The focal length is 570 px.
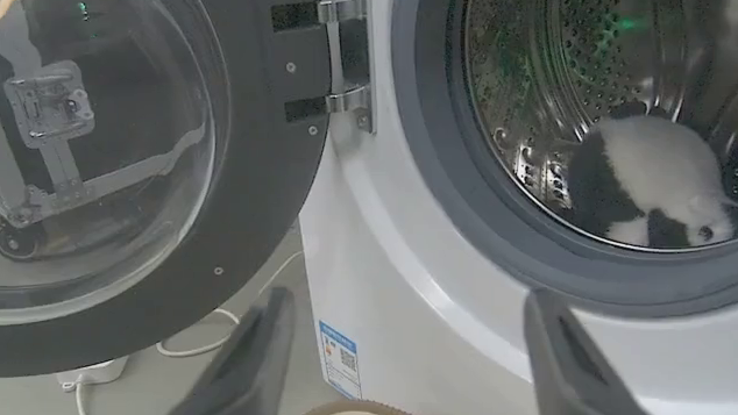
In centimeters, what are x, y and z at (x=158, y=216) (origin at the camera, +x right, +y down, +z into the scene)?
(-14.8, 0.8, 41.0)

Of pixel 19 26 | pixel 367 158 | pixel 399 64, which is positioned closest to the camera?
pixel 19 26

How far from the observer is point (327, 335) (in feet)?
2.283

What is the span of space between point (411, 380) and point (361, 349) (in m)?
0.077

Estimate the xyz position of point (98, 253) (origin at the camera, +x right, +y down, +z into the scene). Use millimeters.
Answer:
(-189, 33, 403)

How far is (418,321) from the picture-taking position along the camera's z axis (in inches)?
21.80

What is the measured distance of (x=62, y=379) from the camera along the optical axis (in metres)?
0.835

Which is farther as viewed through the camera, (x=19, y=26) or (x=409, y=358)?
(x=409, y=358)

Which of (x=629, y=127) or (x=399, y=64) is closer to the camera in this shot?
(x=399, y=64)

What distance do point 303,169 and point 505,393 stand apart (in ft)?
0.890

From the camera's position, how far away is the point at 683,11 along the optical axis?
2.119ft

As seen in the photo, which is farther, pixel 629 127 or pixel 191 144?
pixel 629 127

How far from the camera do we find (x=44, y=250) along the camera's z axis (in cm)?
39.3

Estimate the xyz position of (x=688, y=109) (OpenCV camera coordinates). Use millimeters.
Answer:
(379, -116, 671)

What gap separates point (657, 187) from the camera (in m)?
0.555

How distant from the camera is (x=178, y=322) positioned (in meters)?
0.517

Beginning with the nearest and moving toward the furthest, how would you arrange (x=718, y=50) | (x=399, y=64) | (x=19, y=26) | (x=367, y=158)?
1. (x=19, y=26)
2. (x=399, y=64)
3. (x=367, y=158)
4. (x=718, y=50)

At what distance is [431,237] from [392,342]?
0.142 m

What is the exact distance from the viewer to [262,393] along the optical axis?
8.7 cm

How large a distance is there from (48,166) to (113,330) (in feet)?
0.574

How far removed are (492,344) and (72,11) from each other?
1.315 ft

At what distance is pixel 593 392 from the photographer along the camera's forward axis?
79 mm

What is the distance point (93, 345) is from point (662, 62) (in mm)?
680
